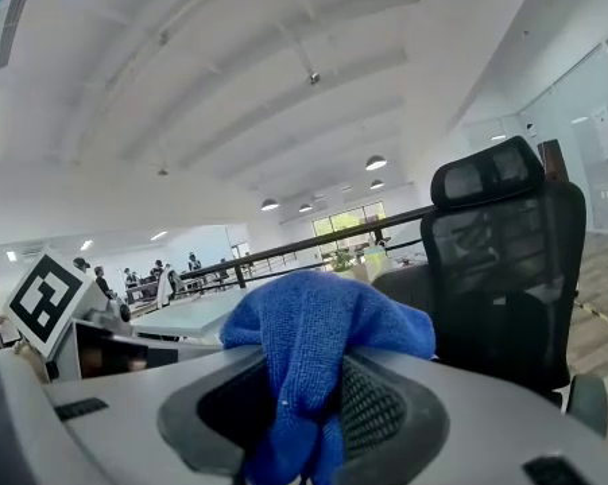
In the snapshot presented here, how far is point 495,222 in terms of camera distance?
0.471m

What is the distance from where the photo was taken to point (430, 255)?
684 millimetres

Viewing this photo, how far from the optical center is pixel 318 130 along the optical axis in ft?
14.776

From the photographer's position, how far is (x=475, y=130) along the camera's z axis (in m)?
2.901

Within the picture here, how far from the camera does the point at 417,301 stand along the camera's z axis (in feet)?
2.586

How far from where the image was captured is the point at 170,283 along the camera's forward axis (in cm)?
207.8

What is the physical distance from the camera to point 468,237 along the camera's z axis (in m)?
0.555

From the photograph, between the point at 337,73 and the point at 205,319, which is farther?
the point at 337,73

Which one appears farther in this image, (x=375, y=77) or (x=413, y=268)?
(x=375, y=77)

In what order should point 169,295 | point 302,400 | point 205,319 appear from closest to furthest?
point 302,400, point 205,319, point 169,295

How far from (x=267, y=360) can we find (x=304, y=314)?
28mm

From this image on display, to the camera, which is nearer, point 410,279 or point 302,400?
point 302,400

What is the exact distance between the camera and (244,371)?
7.4cm

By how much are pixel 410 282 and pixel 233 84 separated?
3.501 metres

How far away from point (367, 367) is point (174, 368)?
8.0 centimetres

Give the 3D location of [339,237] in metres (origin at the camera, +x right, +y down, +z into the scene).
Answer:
(0.280, -0.038, 1.612)

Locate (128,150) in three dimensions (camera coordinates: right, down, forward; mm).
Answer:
(-3375, -1789, 3032)

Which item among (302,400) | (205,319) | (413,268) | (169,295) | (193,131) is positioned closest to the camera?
(302,400)

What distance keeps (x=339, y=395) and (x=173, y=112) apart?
13.364 ft

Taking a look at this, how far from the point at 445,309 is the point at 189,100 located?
394.7 centimetres

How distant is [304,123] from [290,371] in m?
4.897

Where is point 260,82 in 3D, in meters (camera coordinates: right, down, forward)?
(-0.713, -2.641, 2.839)

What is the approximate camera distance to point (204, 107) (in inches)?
116.12
